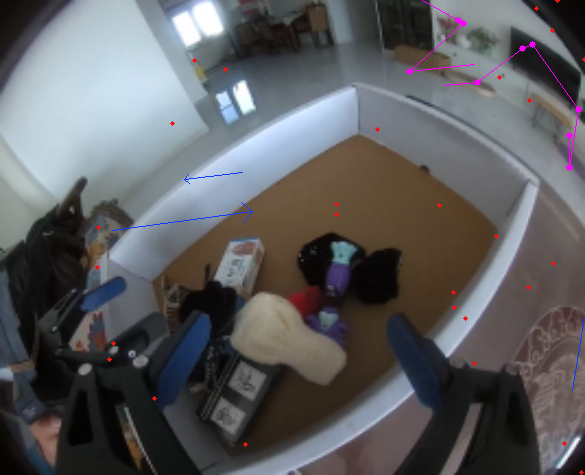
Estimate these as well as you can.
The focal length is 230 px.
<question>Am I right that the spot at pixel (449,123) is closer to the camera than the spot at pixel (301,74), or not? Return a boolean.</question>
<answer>True</answer>
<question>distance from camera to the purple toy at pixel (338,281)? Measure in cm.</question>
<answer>Roughly 18.9 cm.</answer>
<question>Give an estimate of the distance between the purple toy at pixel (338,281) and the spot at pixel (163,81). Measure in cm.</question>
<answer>Roughly 180.2 cm.</answer>
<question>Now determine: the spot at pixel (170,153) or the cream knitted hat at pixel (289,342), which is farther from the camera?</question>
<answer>The spot at pixel (170,153).</answer>
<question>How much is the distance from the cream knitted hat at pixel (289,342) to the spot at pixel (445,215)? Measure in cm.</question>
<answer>Roughly 22.5 cm.</answer>
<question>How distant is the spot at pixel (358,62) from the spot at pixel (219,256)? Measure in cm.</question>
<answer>Roughly 298.7 cm.</answer>
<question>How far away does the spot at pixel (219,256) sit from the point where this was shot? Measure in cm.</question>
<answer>Roughly 27.5 cm.</answer>
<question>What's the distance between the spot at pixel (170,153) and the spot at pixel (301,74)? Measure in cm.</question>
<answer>Roughly 171.1 cm.</answer>
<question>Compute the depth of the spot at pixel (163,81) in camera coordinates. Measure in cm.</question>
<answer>Roughly 104.4 cm.</answer>
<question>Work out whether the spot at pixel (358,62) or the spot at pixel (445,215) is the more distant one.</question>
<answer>The spot at pixel (358,62).</answer>
